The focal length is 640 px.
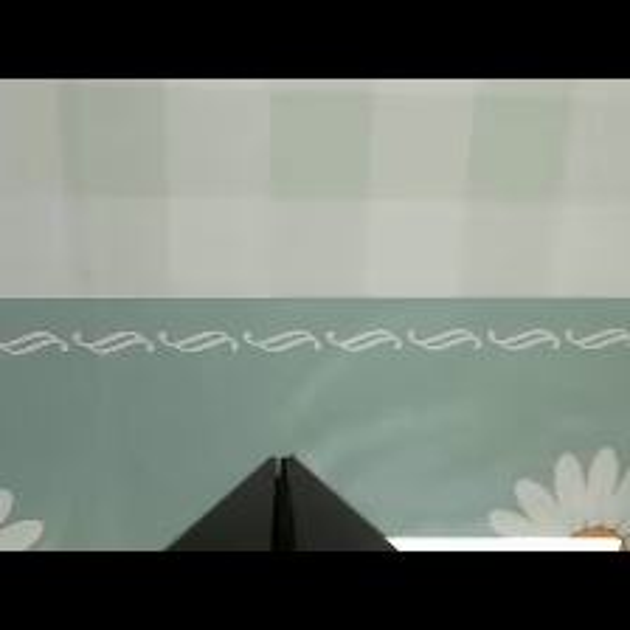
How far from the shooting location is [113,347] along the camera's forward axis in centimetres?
30.0

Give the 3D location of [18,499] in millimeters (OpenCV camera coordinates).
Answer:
(-125, 73, 317)

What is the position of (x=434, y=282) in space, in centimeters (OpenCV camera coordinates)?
(7.5, -3.2, 30.1)

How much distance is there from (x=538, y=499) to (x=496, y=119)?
190mm

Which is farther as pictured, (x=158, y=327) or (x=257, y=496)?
(x=158, y=327)

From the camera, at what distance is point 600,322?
313mm

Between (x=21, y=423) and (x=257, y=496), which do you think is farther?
(x=21, y=423)

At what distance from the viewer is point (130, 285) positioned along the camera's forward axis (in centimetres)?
29.0

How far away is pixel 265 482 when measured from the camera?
17.2cm

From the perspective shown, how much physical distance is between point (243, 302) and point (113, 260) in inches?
2.39

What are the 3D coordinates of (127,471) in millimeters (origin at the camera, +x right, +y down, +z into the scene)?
(-72, 60, 318)

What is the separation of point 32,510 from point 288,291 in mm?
167

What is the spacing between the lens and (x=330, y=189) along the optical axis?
0.283 meters

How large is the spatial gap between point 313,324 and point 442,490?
113 mm

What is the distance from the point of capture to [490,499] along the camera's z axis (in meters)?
0.334

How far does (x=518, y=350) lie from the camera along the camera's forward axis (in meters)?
0.314

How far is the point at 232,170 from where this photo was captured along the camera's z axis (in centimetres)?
27.7

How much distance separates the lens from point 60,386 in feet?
0.996

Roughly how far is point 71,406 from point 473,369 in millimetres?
195

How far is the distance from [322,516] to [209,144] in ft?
0.591
